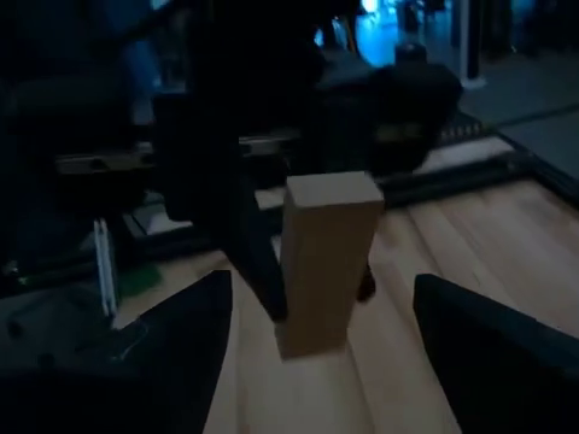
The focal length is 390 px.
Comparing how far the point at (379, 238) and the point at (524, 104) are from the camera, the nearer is the point at (379, 238).
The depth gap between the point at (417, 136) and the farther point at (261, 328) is 31.7 cm.
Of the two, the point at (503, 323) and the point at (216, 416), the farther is the point at (216, 416).
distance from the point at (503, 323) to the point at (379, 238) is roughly 56.5 cm
